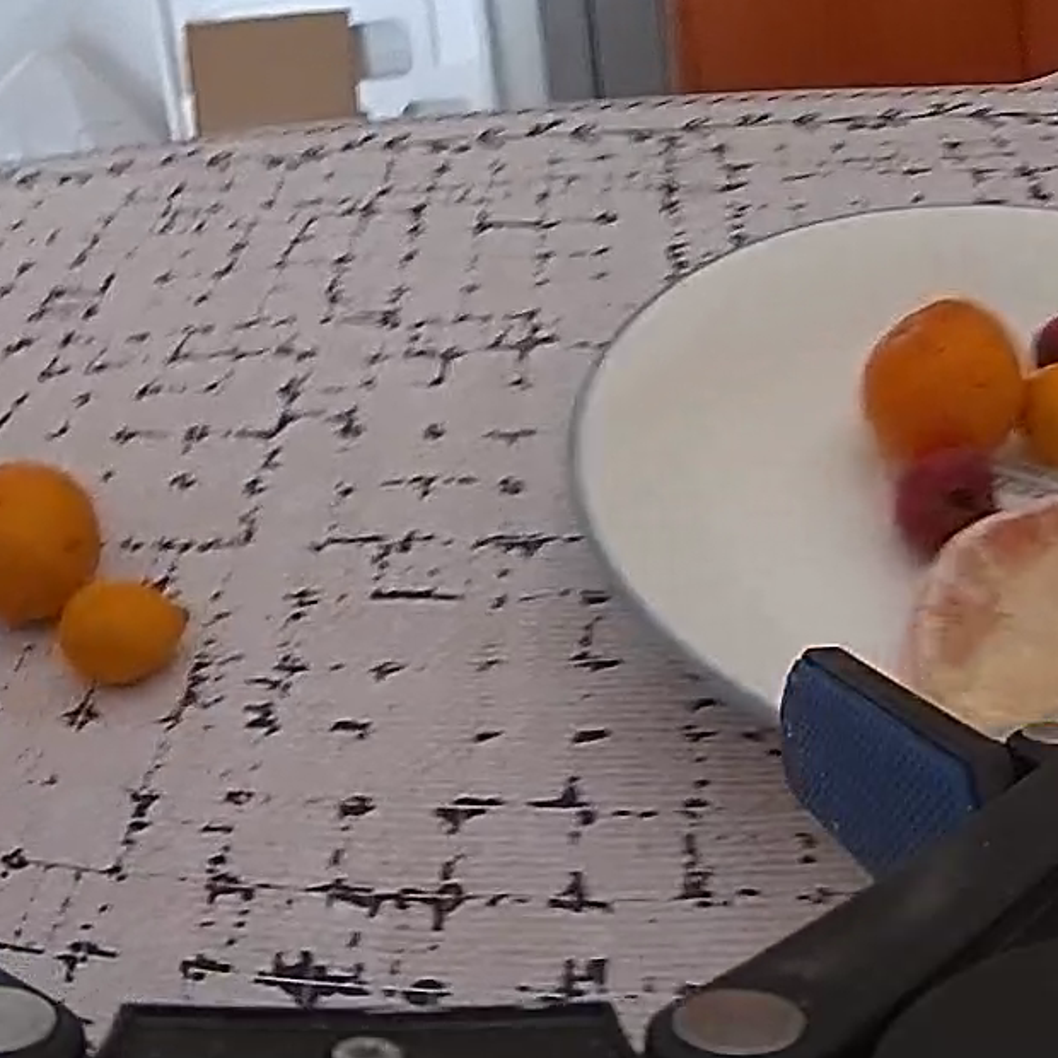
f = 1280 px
Give an estimate of the distance between the peeled segment near (1028, 596) and the white plate near (734, 488). Give it in millimetres. A rough figure will do. around 78 mm
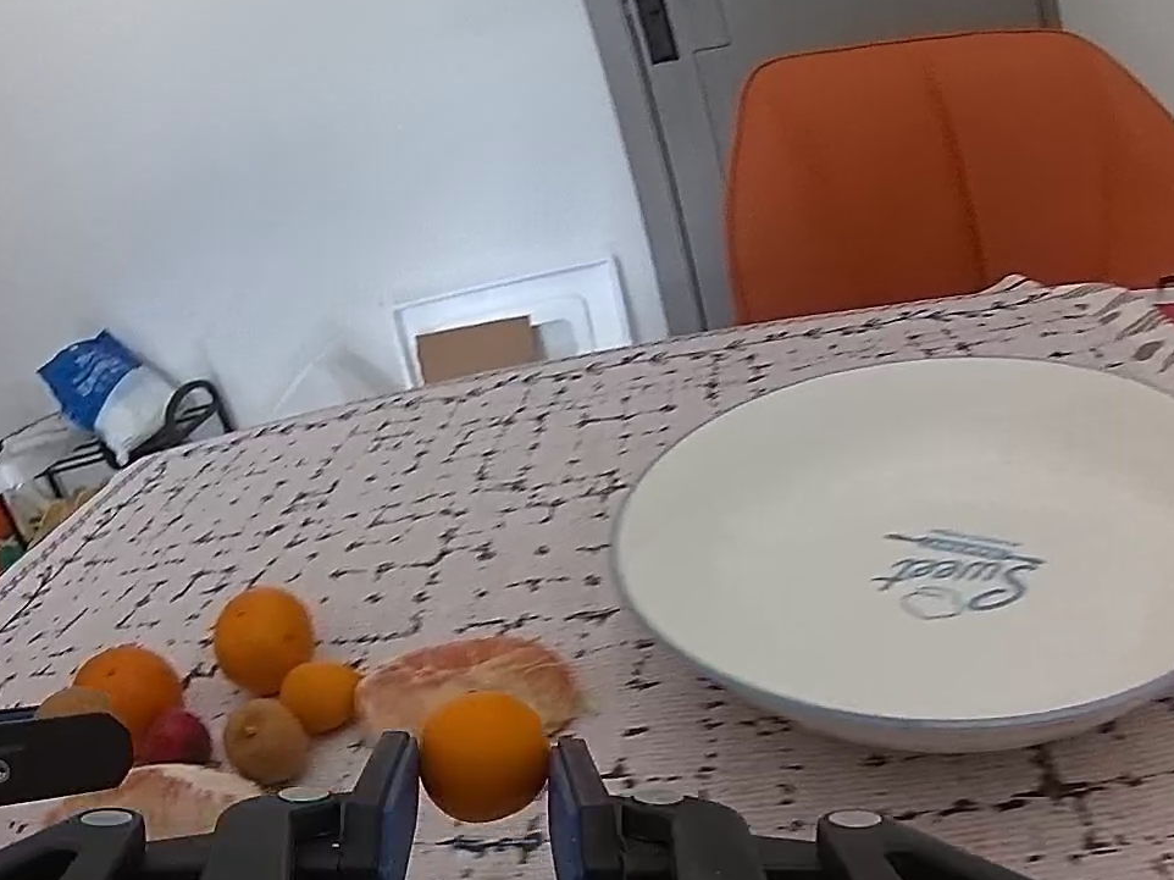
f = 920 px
Give an estimate of the distance between the small orange fruit near (317, 692) and the white plate near (928, 554). Give it in millimetres. A rough figure will do. around 203 mm
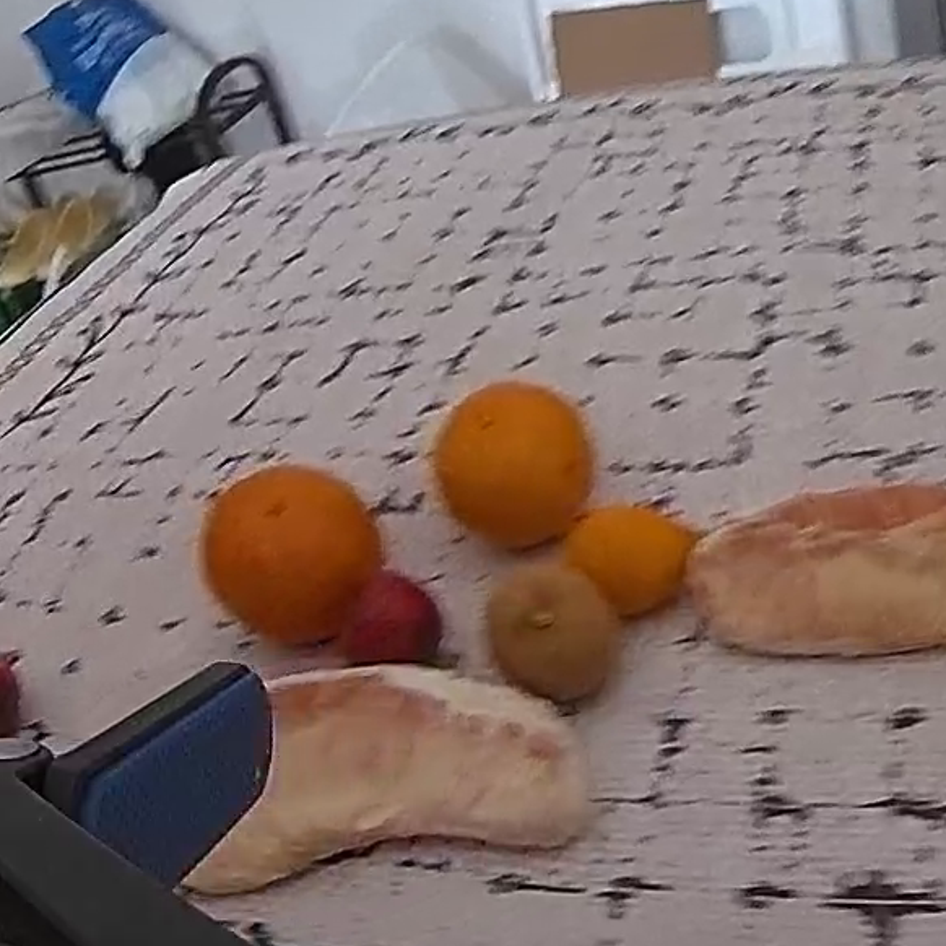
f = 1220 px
Give an estimate of the distance between the small orange fruit near (631, 556) and the small brown fruit near (550, 629). Give it in millimetres. A rough figure will do. around 29 mm
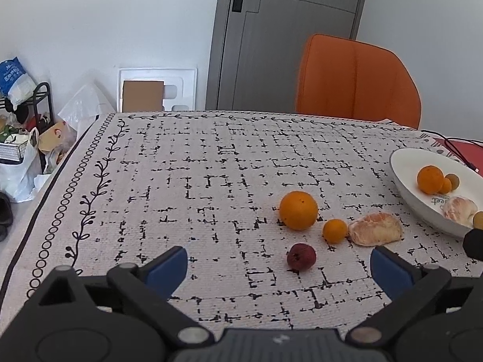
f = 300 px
Give an estimate of the distance between the dark red fruit near (302, 257) and the brown round fruit near (482, 219). Give it in millimetres. A rough figure will do. around 265 mm
